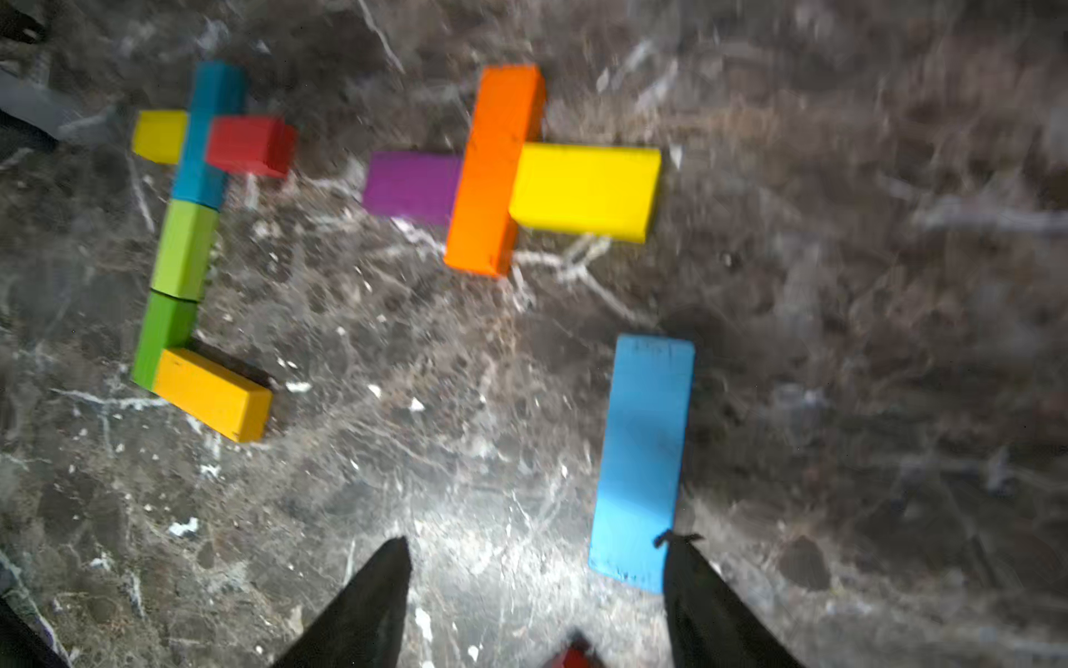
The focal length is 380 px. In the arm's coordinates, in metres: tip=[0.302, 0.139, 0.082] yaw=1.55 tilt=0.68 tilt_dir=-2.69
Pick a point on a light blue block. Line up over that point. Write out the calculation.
Light blue block: at (644, 457)
Where the gripper would land: (587, 490)
Gap right in the picture ~ 0.026 m
Gap up in the picture ~ 0.018 m
Picture right, in the arm's axes = (cos(yaw), sin(yaw)) = (cos(1.55), sin(1.55)) = (0.021, 1.000)
Picture up, in the arm's axes = (-sin(yaw), cos(yaw)) = (-1.000, 0.021)
Move = gap right * picture right + gap up * picture up = 0.026 * (0.021, 1.000) + 0.018 * (-1.000, 0.021) = (-0.017, 0.026) m
Goal = tip + move = (0.302, 0.139) + (-0.017, 0.026) = (0.285, 0.165) m
Distance to move = sqrt((-0.017)**2 + 0.026**2) = 0.031 m
Lined up before moving (within 0.02 m)? 0.031 >= 0.02, so no
